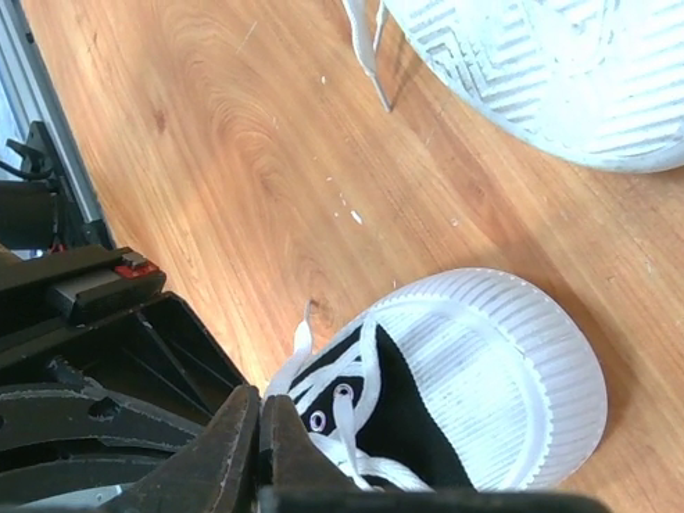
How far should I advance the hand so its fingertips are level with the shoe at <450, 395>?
0.030 meters
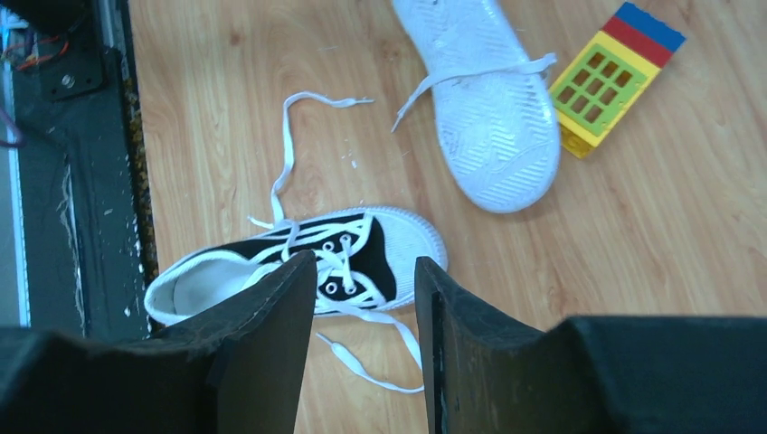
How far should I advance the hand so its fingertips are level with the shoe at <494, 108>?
0.188 meters
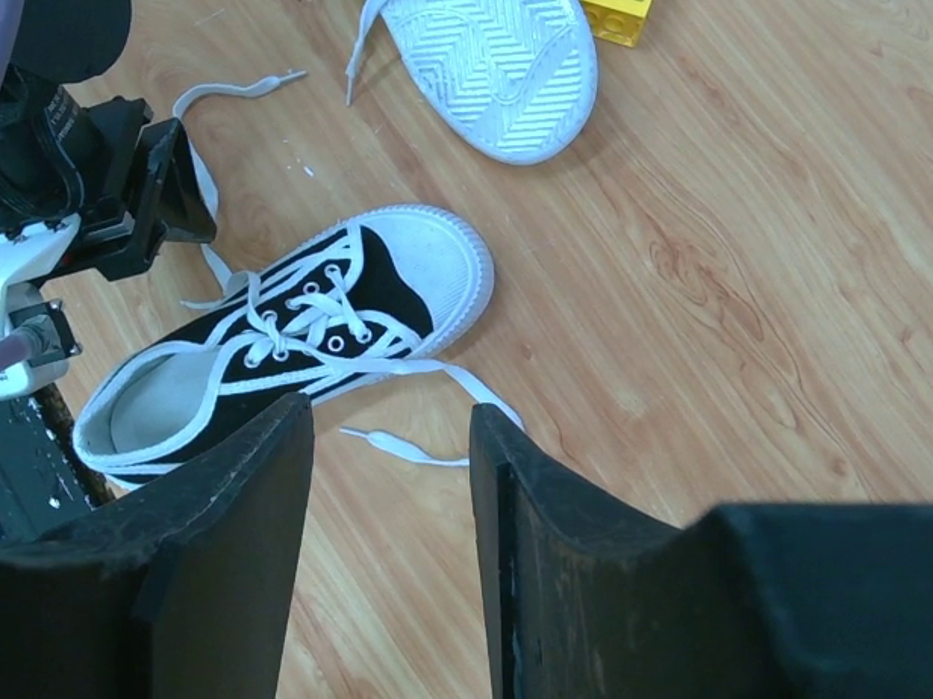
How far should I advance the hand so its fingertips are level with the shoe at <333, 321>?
0.144 meters
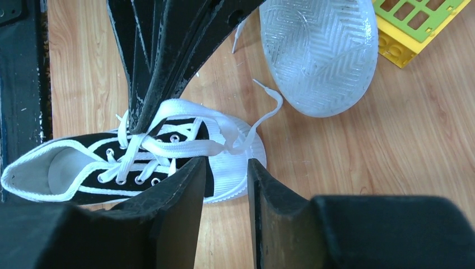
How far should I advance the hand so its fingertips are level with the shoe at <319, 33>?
0.111 meters
